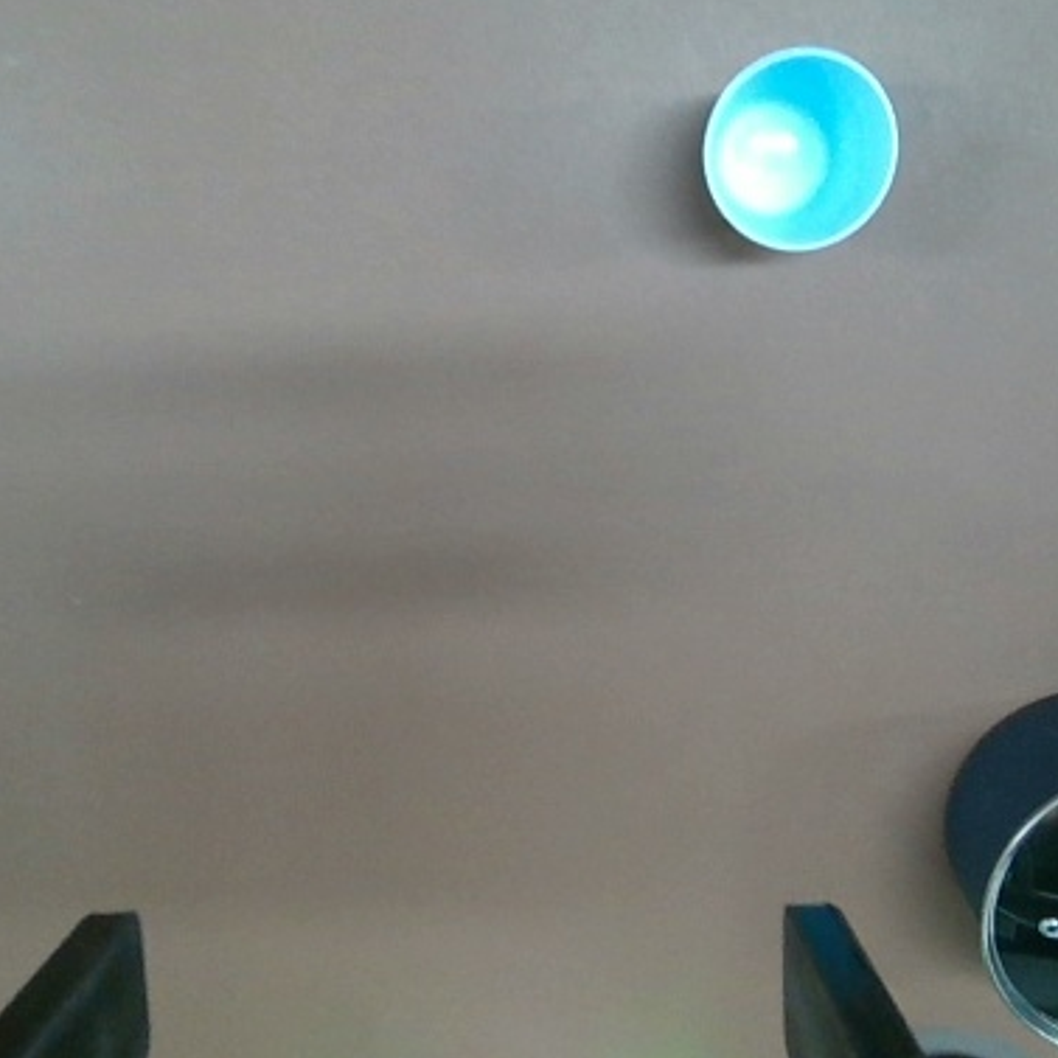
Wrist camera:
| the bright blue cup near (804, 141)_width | 3 inches |
